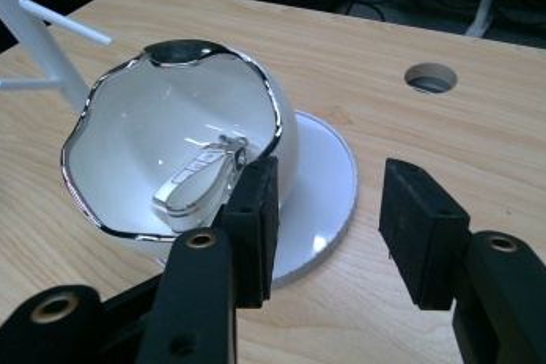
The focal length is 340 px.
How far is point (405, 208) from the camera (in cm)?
8.8
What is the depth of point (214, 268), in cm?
6.3
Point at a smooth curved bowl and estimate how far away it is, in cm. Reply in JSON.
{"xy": [191, 93], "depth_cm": 24.2}
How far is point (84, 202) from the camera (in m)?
0.186
